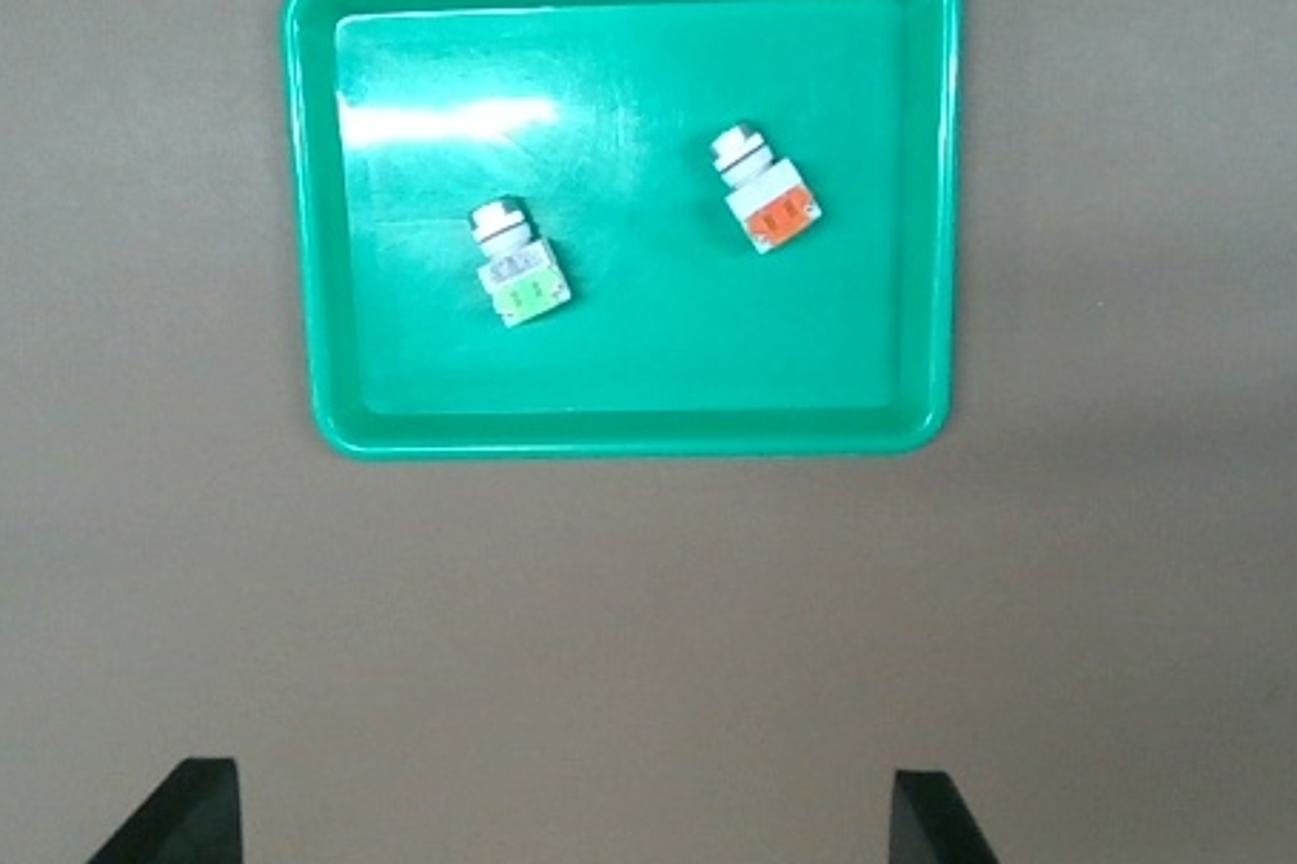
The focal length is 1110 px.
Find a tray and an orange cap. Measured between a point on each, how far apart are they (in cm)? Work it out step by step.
Tray: pixel (628, 363), depth ≈ 60.4 cm
Orange cap: pixel (768, 195), depth ≈ 55.2 cm
Offset in the image plane ≈ 10.7 cm
Depth offset = 60.4 − 55.2 = 5.2 cm
Distance = √(offset in the image plane² + depth offset²) = √(10.7² + 5.2²) = 11.9 cm
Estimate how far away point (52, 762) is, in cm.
67.0
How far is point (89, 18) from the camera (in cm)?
57.5
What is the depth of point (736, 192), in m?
0.553
